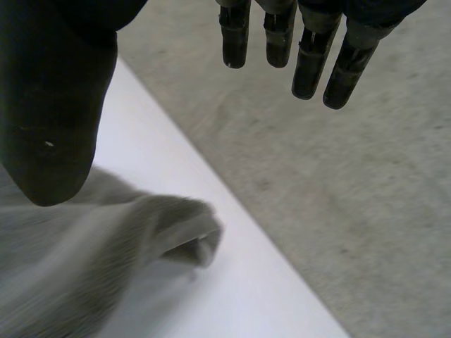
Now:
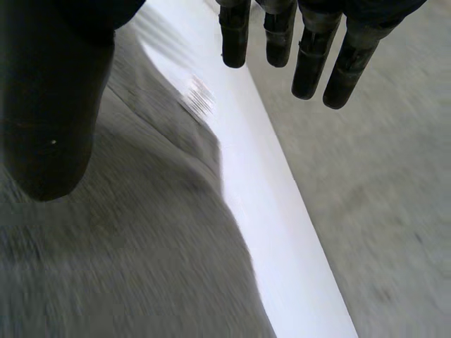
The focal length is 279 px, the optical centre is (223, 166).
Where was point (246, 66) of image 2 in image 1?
hidden
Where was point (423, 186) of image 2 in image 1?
[262, 86]
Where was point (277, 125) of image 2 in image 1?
[145, 81]
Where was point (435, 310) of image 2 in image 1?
[297, 178]
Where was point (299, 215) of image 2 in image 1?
[177, 147]
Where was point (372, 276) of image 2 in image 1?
[252, 173]
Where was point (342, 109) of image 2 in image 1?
[188, 46]
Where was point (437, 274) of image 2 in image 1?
[291, 150]
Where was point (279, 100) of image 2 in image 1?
[139, 57]
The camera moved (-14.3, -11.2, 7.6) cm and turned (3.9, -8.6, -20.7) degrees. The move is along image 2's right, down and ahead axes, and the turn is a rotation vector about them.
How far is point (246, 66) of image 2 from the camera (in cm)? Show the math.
Match in image 1: hidden, so can't triangulate
Depth: about 75.7 cm
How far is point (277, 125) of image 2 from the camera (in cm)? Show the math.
Match in image 1: (145, 81)
Lens distortion: small
With the camera's turn undone = (145, 81) rotated by (-3.9, 8.6, 20.7) degrees = (219, 89)
Shift in x = 219 - 277 = -58 px
Pixels from centre = 219 - 223 = -4 px
Depth = (focal length * move right - pixels from centre * move ahead) / shift = (279 * (-14.3) - (-4) * 7.6) / (-58) = (-3989.7 - (-30.4)) / (-58) = -3959.3 / (-58) = 68.3 cm
